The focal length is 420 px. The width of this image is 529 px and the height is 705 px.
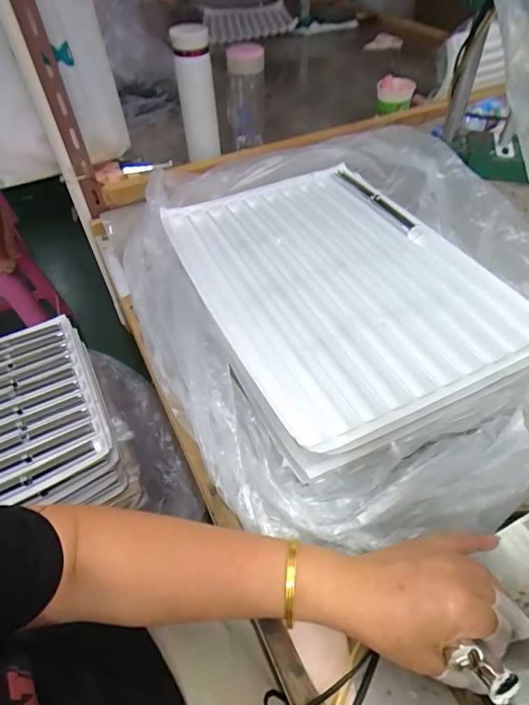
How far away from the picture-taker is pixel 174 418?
1.521ft

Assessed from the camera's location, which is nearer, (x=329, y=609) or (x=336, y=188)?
(x=329, y=609)

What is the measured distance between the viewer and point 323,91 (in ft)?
3.760

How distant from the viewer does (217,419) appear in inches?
16.79

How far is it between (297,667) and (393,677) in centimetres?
8.1

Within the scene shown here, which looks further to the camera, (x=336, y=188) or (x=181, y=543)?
(x=336, y=188)

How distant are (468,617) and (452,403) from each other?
0.638 ft

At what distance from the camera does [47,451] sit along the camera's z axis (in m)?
0.573

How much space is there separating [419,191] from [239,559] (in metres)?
0.558

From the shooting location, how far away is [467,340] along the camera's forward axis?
1.445 feet

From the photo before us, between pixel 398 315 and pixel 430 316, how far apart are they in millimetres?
35

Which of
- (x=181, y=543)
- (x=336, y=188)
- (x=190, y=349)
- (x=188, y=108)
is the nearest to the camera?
(x=181, y=543)

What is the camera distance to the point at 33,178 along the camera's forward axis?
2.373 feet

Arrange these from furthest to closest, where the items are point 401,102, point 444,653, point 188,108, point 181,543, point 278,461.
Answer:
point 401,102 > point 188,108 > point 278,461 > point 181,543 > point 444,653

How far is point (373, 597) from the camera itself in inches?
10.74

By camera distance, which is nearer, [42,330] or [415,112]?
[42,330]

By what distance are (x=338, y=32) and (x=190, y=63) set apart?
1.055m

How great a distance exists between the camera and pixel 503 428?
388 millimetres

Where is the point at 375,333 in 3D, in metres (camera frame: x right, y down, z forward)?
(0.119, -0.021, 0.453)

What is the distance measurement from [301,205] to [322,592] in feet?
1.708

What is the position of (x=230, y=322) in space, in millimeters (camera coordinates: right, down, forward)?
(-40, -36, 503)

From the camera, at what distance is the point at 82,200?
2.402ft

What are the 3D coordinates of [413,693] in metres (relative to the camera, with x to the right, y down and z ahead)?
(0.117, 0.269, 0.333)
